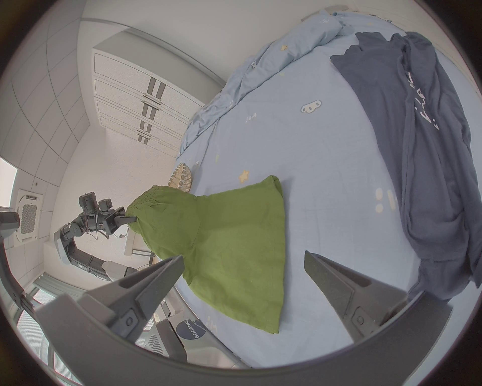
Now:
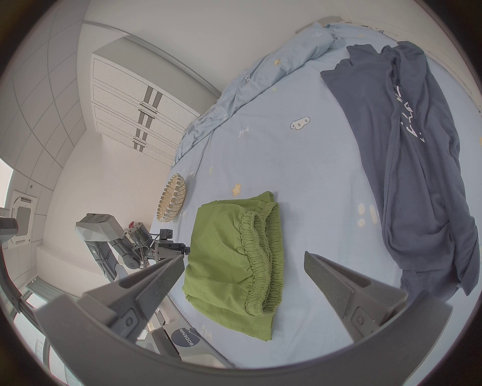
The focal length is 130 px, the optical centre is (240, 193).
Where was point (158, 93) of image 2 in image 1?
[161, 83]
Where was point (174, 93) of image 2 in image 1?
[177, 83]
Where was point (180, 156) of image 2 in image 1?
[185, 147]
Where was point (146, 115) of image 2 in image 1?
[150, 107]
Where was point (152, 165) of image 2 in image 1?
[157, 157]
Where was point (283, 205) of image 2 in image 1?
[293, 190]
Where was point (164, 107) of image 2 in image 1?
[168, 97]
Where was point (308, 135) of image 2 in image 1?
[320, 118]
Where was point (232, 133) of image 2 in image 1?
[238, 120]
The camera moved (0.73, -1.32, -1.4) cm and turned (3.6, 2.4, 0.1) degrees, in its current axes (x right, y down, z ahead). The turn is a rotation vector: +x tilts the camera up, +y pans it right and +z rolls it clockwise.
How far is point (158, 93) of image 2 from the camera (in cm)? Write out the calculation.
Match in image 1: (161, 83)
Lens distortion: too large to triangulate
Depth by eye: about 98.6 cm
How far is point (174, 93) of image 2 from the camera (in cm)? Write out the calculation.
Match in image 1: (177, 83)
Lens distortion: too large to triangulate
Depth by eye: about 104.3 cm
